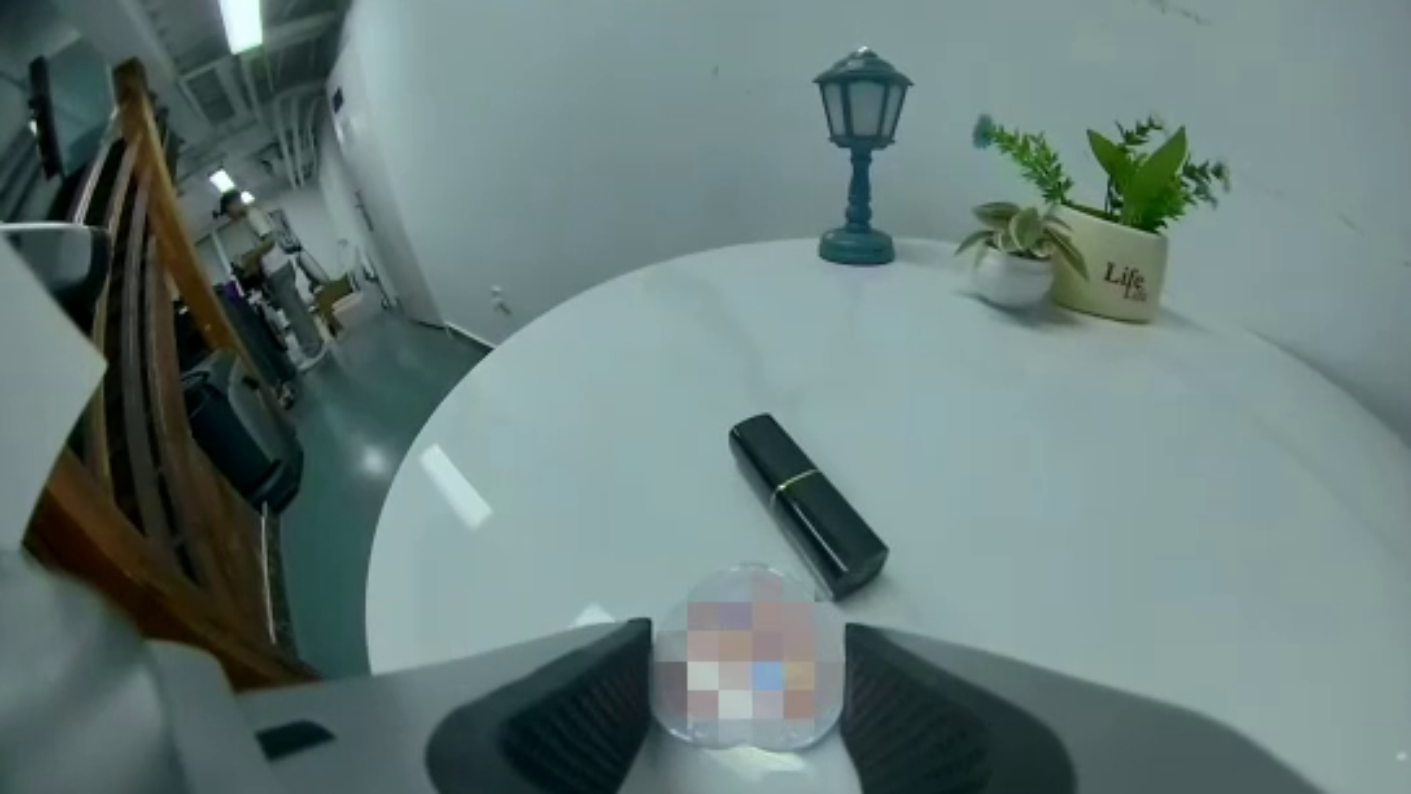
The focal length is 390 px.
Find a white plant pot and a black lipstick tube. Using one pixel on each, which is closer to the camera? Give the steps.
White plant pot: at (1007, 281), depth: about 24.8 cm
Black lipstick tube: at (823, 525), depth: about 12.0 cm
Comparison: 12.0 < 24.8
Closer to the camera: black lipstick tube
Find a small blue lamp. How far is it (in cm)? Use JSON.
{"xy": [862, 92], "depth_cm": 25.1}
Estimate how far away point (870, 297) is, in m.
0.291
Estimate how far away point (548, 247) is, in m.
1.015
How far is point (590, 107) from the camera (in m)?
0.640
